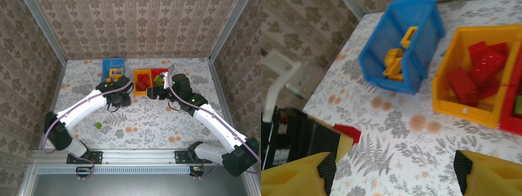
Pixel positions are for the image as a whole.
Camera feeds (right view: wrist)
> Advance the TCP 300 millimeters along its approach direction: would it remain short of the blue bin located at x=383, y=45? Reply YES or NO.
YES.
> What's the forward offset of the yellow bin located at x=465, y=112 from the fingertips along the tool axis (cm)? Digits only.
18.3
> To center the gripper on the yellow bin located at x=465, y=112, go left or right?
right
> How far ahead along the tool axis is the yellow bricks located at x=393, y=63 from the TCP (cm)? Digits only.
37.1
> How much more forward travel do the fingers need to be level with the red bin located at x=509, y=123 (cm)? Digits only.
13.5
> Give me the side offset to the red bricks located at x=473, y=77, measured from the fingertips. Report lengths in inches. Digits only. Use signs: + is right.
+6.2
